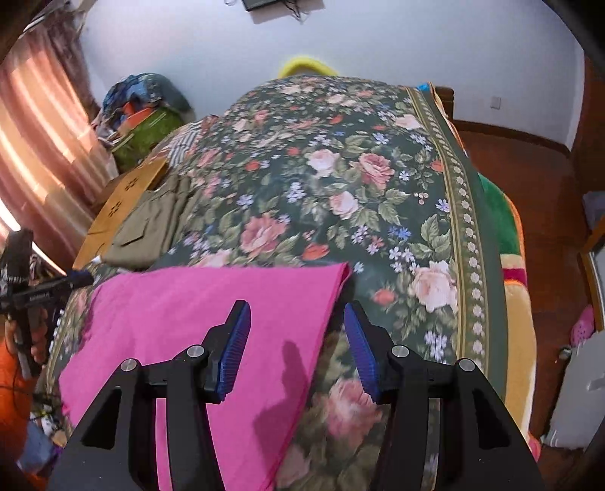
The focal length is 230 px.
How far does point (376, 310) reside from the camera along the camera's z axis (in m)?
0.205

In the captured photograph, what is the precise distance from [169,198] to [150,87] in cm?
141.7

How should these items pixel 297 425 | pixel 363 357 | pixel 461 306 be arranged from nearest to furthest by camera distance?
pixel 363 357, pixel 297 425, pixel 461 306

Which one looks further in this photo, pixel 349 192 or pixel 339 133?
pixel 339 133

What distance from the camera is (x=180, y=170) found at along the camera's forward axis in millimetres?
570

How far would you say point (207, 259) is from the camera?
0.970ft

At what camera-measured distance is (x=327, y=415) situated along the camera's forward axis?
147 millimetres

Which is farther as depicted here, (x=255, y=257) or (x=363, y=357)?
(x=255, y=257)

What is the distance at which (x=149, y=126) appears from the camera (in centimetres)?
120.1

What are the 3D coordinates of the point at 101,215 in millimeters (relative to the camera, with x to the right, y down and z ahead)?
(-810, -147, 710)

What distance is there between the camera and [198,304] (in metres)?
0.186

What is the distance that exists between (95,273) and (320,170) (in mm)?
479

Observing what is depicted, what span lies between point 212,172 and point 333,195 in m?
0.333

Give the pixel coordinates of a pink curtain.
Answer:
(38,151)

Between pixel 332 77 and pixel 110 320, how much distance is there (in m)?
0.789

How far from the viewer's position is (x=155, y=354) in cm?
15.3

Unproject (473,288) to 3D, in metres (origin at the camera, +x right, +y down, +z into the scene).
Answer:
(0.185, 0.040, 0.188)

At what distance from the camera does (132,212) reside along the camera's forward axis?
42.0cm
